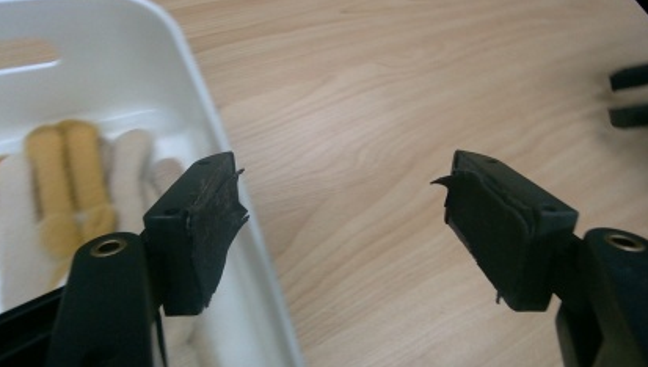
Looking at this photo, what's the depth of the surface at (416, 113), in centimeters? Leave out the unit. 29.4
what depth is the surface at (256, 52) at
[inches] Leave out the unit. 11.1
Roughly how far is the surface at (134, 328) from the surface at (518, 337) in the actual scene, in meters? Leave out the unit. 0.272
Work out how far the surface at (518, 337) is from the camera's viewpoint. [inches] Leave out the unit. 9.7
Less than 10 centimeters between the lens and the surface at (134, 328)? Yes.
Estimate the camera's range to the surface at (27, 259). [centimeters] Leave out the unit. 19.0
